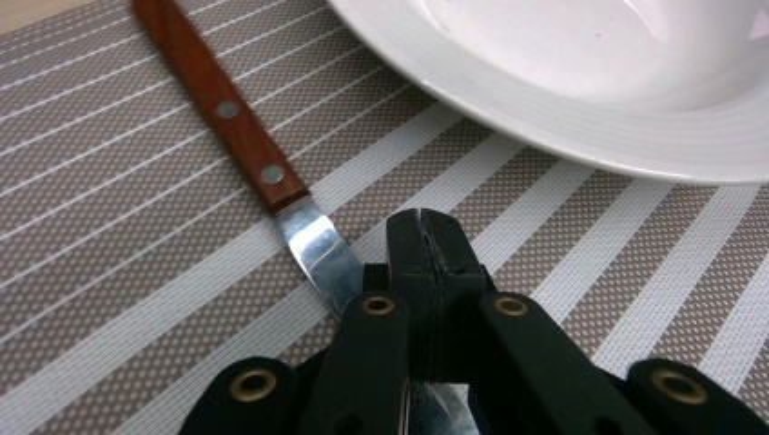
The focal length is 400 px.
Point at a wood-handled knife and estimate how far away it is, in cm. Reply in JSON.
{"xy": [329, 263], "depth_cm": 11.0}
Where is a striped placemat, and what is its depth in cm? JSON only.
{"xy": [156, 290], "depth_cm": 10.3}
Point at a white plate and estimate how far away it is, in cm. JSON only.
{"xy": [622, 82], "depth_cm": 15.1}
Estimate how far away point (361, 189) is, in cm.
12.3
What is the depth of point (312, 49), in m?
0.147
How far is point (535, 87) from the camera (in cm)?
11.2
